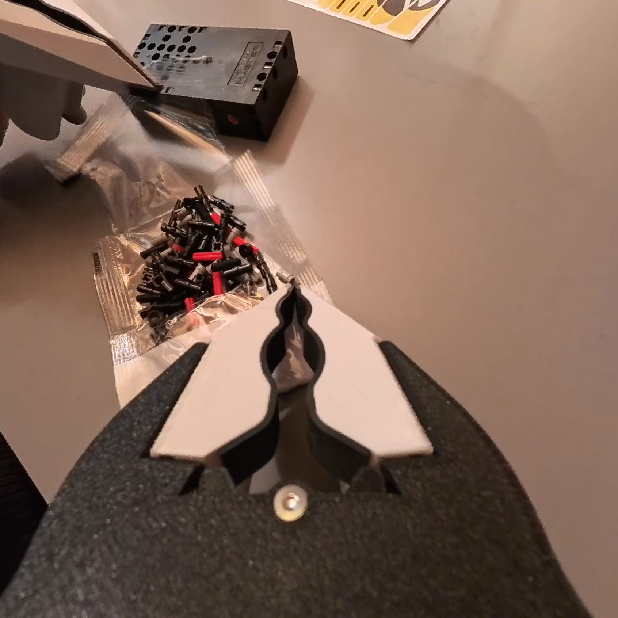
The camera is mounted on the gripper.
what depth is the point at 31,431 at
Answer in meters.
About 0.155 m from the camera.
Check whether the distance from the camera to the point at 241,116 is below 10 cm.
no
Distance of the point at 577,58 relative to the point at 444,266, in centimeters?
Looks like 14.2 cm.
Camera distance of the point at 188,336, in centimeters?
Maybe 15.5 cm.
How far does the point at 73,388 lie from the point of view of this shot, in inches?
I'd estimate 6.3 in.
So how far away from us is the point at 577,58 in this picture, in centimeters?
The depth is 17.0 cm.
